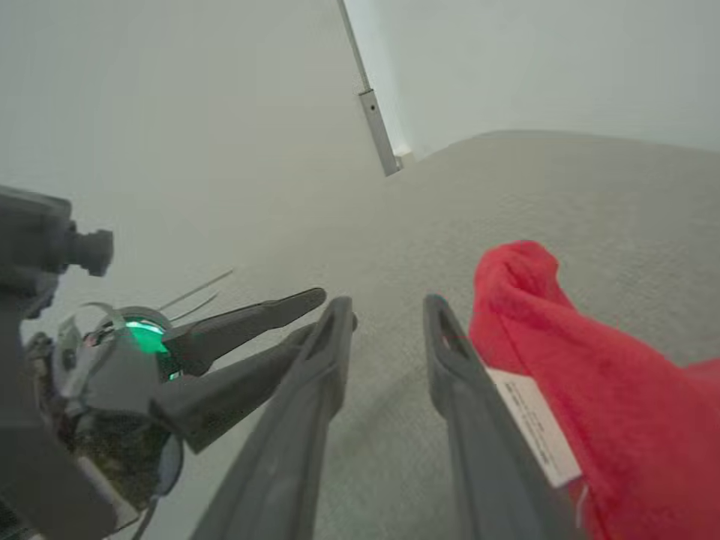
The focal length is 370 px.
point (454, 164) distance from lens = 53.7cm
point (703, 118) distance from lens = 42.1cm
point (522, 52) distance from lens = 62.9cm
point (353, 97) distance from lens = 100.7cm
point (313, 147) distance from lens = 101.2cm
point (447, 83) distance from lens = 83.9cm
